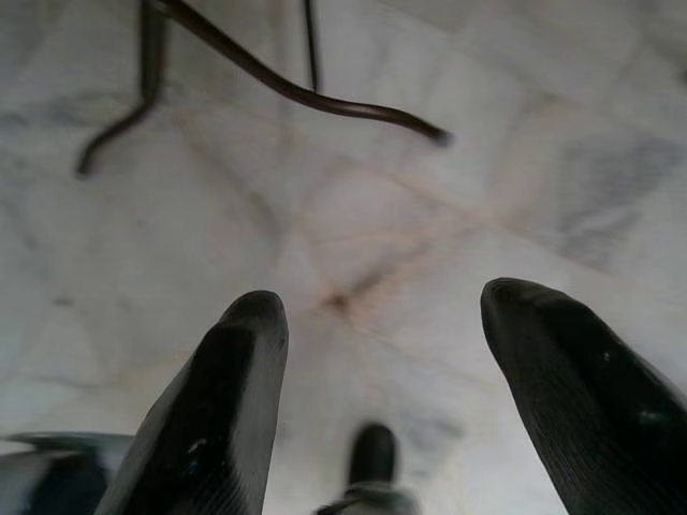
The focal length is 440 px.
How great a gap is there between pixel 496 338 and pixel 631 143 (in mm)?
839

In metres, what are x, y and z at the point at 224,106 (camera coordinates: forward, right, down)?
(0.791, -0.217, -0.271)

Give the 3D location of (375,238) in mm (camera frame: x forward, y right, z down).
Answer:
(669, 48, -25)

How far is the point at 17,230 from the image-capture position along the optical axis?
79.3 cm

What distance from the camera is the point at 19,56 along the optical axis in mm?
848

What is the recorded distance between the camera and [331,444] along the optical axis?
23.98 inches

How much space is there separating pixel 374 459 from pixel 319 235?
1.089 feet

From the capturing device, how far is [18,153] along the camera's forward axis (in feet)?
2.68

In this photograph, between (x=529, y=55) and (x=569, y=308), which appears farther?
(x=529, y=55)

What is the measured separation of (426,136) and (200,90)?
0.42 meters

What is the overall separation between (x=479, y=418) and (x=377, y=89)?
560 mm

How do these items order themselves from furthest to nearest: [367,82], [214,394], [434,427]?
[367,82]
[434,427]
[214,394]

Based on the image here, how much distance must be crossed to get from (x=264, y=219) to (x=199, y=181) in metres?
0.15

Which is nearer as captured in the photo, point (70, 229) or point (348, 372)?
point (348, 372)

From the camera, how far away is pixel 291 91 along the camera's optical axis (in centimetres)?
54.3

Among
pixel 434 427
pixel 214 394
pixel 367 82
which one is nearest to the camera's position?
pixel 214 394

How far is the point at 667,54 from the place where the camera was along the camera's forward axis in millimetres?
788

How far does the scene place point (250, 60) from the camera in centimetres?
49.5

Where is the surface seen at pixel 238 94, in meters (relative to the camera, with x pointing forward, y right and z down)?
(0.790, -0.191, -0.292)

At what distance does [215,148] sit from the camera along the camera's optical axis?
78.0 cm

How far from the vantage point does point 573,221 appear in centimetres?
68.1

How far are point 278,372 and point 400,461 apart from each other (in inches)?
22.81

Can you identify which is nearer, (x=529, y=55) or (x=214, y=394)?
(x=214, y=394)
